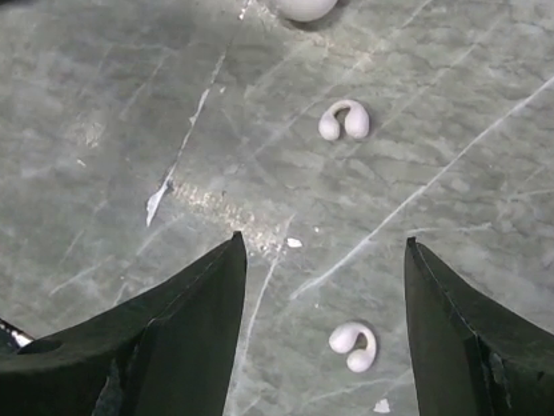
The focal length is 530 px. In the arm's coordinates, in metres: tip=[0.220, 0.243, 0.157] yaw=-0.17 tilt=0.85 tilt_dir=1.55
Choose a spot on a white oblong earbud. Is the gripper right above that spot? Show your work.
White oblong earbud: pixel (345, 338)
Going straight down, the gripper lands at: (377, 211)
Offset right in the picture ~ -0.016 m
Offset up in the picture ~ -0.070 m
Picture right, in the arm's axes = (cos(yaw), sin(yaw)) = (cos(-0.17), sin(-0.17)) = (0.986, -0.169)
Picture up, in the arm's axes = (-sin(yaw), cos(yaw)) = (0.169, 0.986)
Move = offset right * picture right + offset up * picture up = -0.016 * (0.986, -0.169) + (-0.070) * (0.169, 0.986) = (-0.028, -0.066) m
New position = tip + move = (0.220, 0.243) + (-0.028, -0.066) = (0.192, 0.177) m
Distance to move = sqrt((-0.028)**2 + (-0.066)**2) = 0.072 m
Lined up (within 0.02 m)? 0.072 >= 0.02, so no
